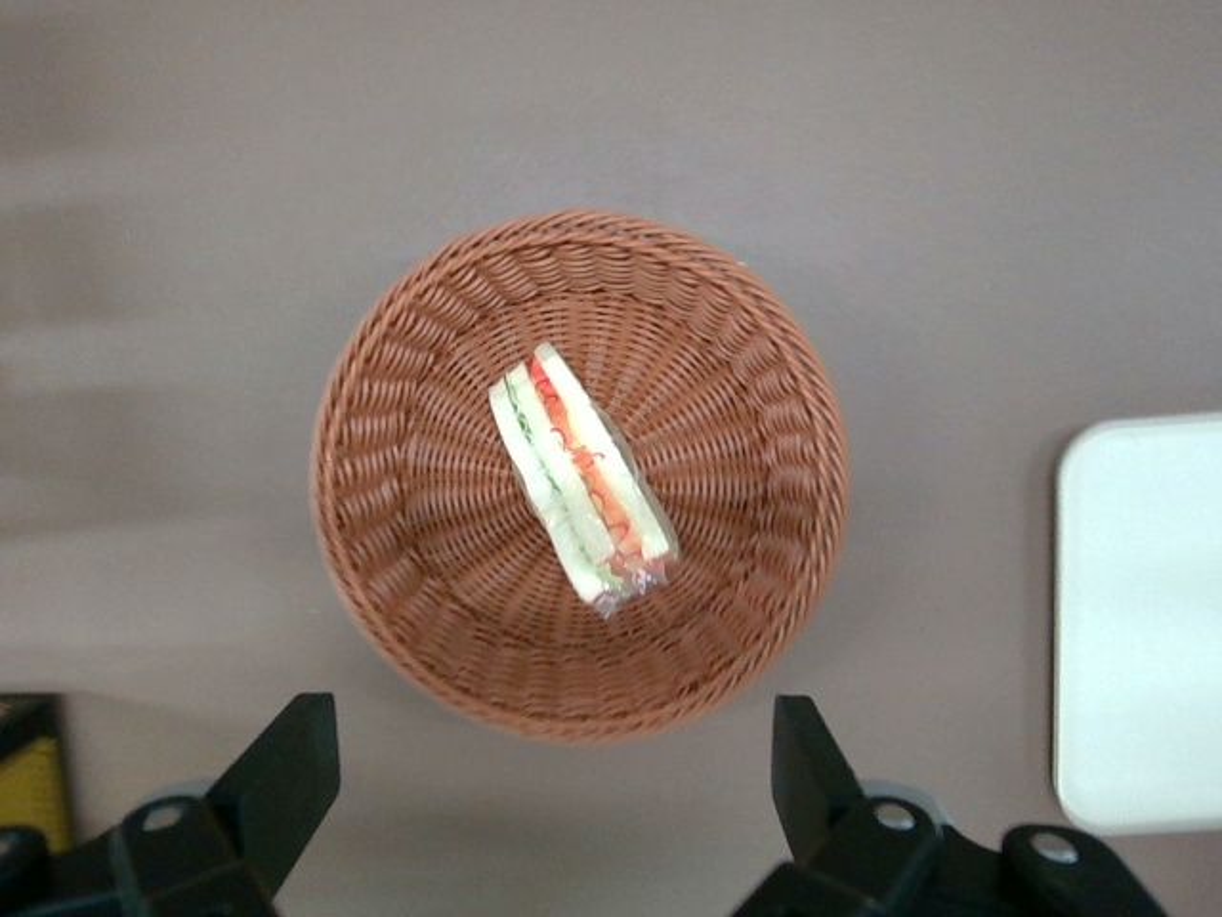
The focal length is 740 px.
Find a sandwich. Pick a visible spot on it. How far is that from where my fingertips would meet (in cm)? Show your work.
Where the fingertips would meet: at (561, 706), depth ≈ 16.3 cm
Sandwich: at (579, 480), depth ≈ 35.5 cm
Ahead = object depth - fingertip depth = 35.5 - 16.3 = 19.2 cm
Right of the fingertips ≈ -0.5 cm
Down from the fingertips ≈ -4.7 cm
Straight-line distance = √(ahead² + right² + down²) = √(19.2² + (-0.5)² + (-4.7)²) = 19.8 cm
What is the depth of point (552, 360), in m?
0.396
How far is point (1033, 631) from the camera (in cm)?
47.2
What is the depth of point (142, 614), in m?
0.474
